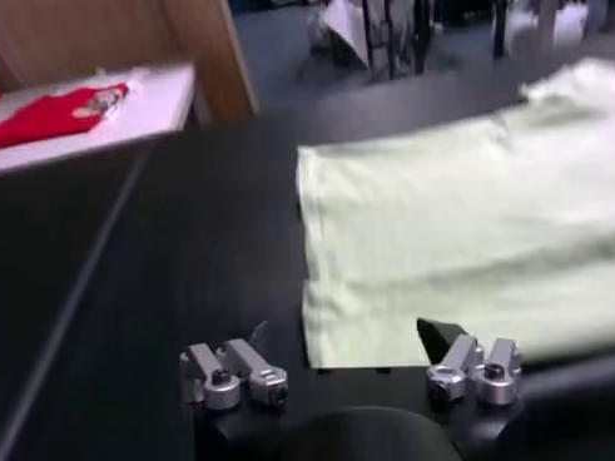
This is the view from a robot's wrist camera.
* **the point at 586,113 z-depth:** 0.494 m
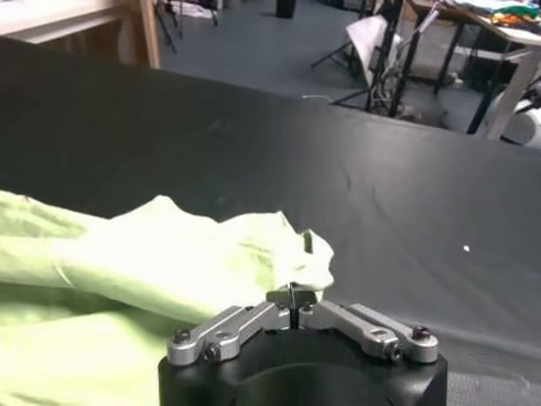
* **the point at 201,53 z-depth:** 3.285 m
